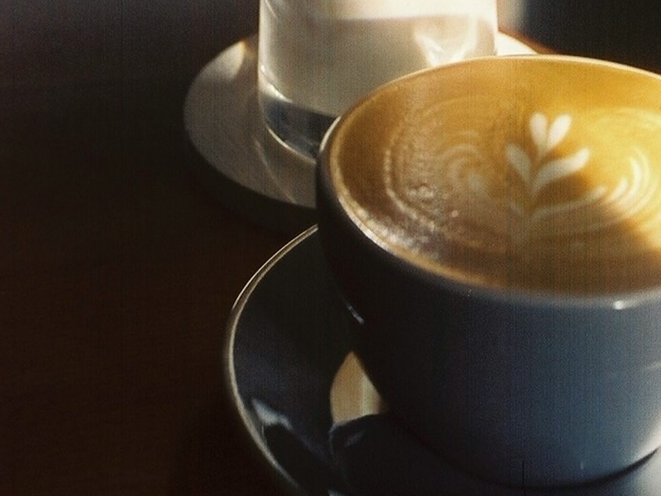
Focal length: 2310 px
The longest side of the round coaster under glass at [250, 141] is approximately 9.3 cm.
The depth at the round coaster under glass at [250, 141] is 61.5 cm.
